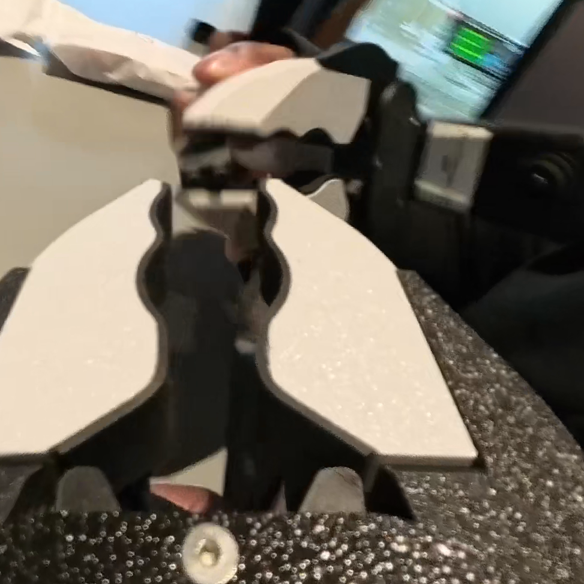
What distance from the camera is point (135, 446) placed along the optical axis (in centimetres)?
7.3

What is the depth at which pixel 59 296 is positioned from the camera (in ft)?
0.267

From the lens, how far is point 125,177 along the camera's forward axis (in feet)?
1.134

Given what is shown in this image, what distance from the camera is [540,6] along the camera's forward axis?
3288mm

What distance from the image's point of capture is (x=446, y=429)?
73 millimetres

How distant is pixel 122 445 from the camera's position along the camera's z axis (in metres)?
0.070

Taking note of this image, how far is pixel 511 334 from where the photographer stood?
1.070ft

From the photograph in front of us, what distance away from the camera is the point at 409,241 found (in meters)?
0.373

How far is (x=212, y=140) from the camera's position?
0.459 ft
